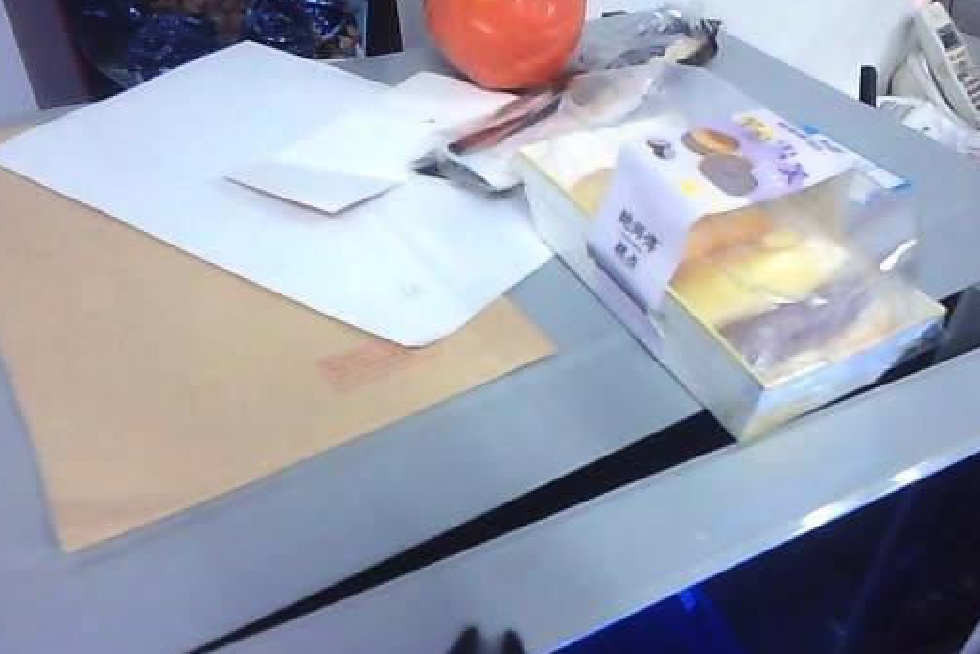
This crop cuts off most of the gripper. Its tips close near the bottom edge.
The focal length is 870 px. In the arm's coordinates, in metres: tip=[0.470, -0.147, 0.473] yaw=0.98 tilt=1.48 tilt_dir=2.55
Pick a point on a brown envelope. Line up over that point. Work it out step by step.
Brown envelope: pixel (156, 351)
Going straight down, the gripper lands: below the picture
Error right in the picture ≈ -0.117 m
Error up in the picture ≈ 0.151 m
Picture right, in the arm's axes = (cos(yaw), sin(yaw)) = (cos(0.98), sin(0.98)) = (0.557, 0.830)
Picture up, in the arm's axes = (-sin(yaw), cos(yaw)) = (-0.830, 0.557)
Move = error right × picture right + error up × picture up = -0.117 × (0.557, 0.830) + 0.151 × (-0.830, 0.557) = (-0.190, -0.013) m
Target = tip + move = (0.470, -0.147) + (-0.190, -0.013) = (0.280, -0.160) m
Distance to move = √((-0.190)² + (-0.013)²) = 0.190 m
Already lined up (within 0.02 m)? 0.190 ≥ 0.02, so no
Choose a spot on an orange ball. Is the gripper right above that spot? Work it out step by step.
Orange ball: pixel (501, 2)
Going straight down, the gripper lands: below the picture
Error right in the picture ≈ -0.026 m
Error up in the picture ≈ 0.338 m
Picture right, in the arm's axes = (cos(yaw), sin(yaw)) = (cos(0.98), sin(0.98)) = (0.557, 0.830)
Picture up, in the arm's axes = (-sin(yaw), cos(yaw)) = (-0.830, 0.557)
Move = error right × picture right + error up × picture up = -0.026 × (0.557, 0.830) + 0.338 × (-0.830, 0.557) = (-0.295, 0.167) m
Target = tip + move = (0.470, -0.147) + (-0.295, 0.167) = (0.175, 0.020) m
Distance to move = √((-0.295)² + 0.167²) = 0.339 m
Lined up (within 0.02 m)? 0.339 ≥ 0.02, so no
